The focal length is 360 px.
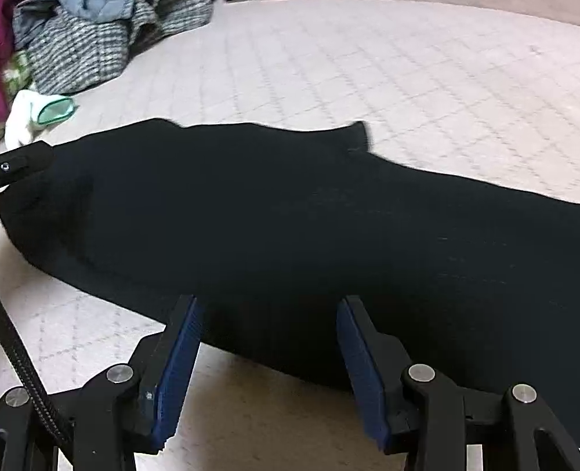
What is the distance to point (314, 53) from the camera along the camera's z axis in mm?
351

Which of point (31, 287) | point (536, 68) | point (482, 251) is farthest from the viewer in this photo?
point (536, 68)

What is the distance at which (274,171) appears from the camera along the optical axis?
19.6 centimetres

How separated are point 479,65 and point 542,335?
263mm

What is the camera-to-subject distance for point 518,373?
0.112 m

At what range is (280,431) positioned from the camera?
5.48 inches

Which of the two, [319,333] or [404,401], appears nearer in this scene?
[404,401]

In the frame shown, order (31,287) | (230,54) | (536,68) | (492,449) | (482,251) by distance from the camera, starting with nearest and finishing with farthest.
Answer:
1. (492,449)
2. (482,251)
3. (31,287)
4. (536,68)
5. (230,54)

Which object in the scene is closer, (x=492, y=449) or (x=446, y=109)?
(x=492, y=449)

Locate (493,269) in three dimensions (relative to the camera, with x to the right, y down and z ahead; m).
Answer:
(0.087, 0.016, 0.135)

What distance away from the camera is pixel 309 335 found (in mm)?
147

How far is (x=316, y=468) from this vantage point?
0.126 m

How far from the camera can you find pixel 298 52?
0.360 meters

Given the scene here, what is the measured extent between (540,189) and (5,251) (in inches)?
16.88

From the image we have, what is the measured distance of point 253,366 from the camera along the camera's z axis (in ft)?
0.528

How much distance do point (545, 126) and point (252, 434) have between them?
275 millimetres

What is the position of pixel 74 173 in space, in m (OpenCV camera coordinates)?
(-0.166, -0.047, 0.237)

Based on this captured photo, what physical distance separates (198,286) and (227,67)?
11.90 inches

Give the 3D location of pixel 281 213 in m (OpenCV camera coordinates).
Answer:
(-0.004, -0.011, 0.176)

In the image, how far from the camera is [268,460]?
131 mm

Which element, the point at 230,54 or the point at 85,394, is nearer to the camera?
the point at 85,394

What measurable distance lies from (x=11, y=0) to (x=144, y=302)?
667 mm

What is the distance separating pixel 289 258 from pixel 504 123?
0.195 meters
